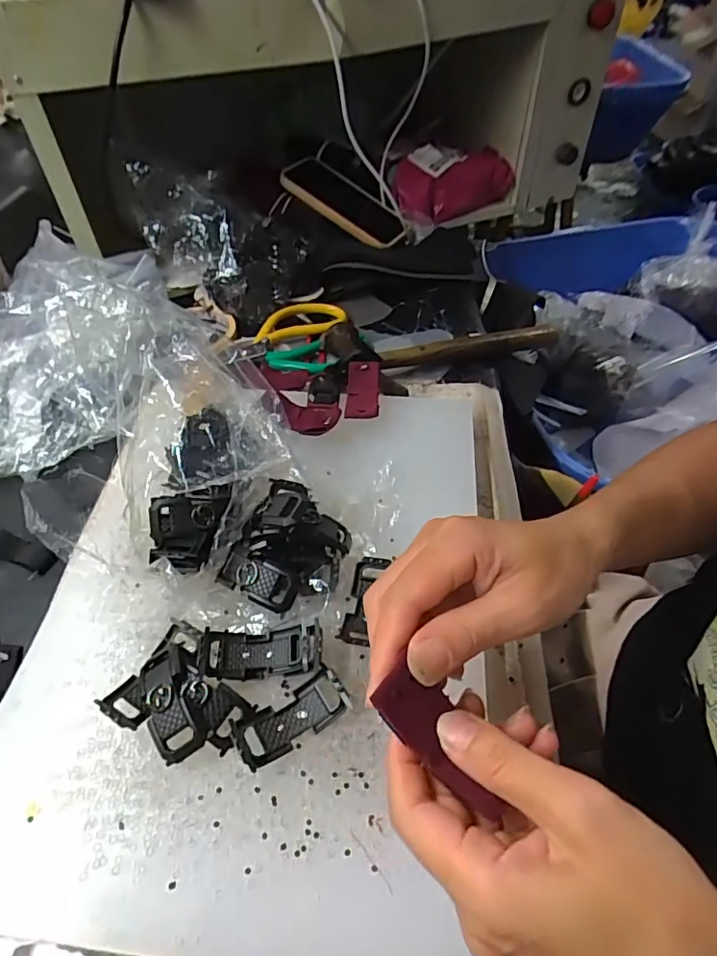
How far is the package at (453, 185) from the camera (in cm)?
72.1
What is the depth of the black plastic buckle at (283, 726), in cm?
27.5
